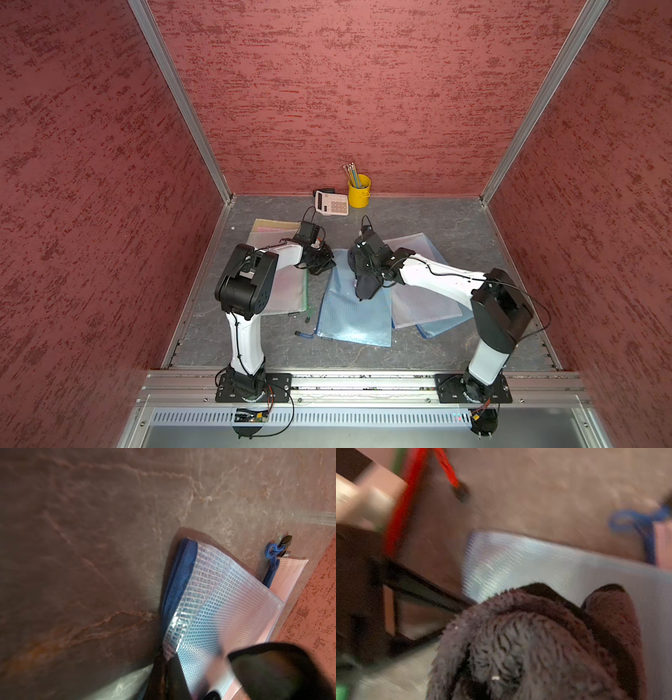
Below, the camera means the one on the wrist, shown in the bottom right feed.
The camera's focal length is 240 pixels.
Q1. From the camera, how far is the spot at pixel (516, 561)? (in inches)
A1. 8.5 in

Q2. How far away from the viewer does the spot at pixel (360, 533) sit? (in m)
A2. 0.153 m

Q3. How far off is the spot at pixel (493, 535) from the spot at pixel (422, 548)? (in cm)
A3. 7.2 cm

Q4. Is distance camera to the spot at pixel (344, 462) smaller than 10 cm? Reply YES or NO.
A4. NO

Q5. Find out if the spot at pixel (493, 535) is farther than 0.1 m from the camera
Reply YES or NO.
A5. YES

